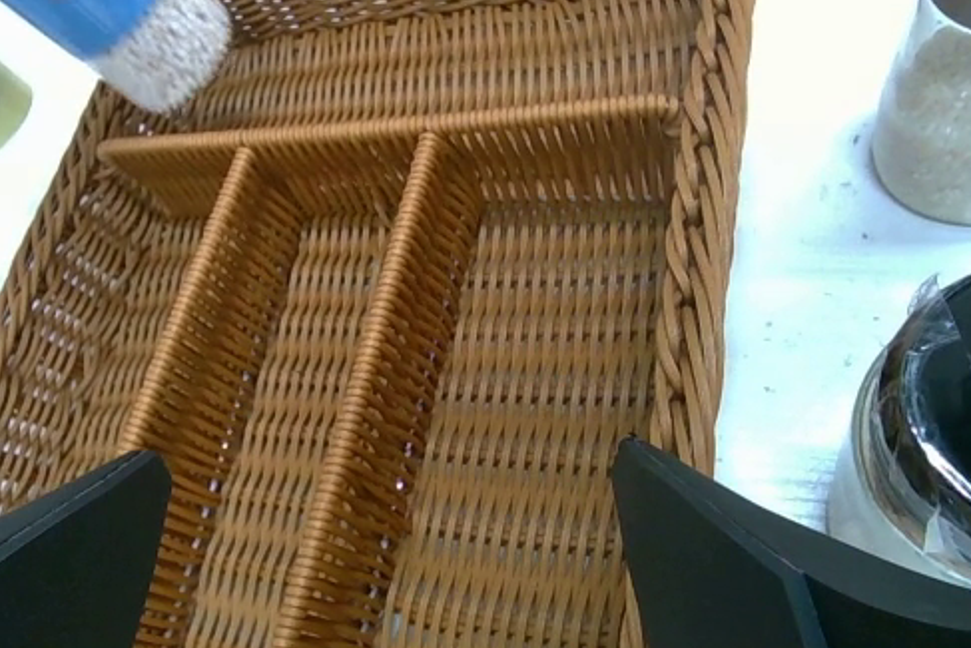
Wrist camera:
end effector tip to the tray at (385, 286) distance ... 11.5 centimetres.
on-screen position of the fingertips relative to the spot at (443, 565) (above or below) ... Above.
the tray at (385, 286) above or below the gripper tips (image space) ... Above.
